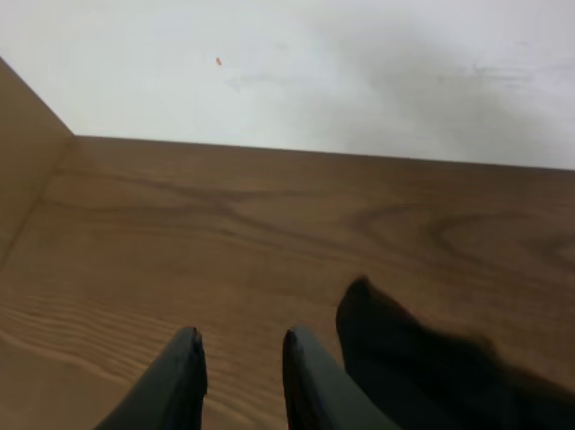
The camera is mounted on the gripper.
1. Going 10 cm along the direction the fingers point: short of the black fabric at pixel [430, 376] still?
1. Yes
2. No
1
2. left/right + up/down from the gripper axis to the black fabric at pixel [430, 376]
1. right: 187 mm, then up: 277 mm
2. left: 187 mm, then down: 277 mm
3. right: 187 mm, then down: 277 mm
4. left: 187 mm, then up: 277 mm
3
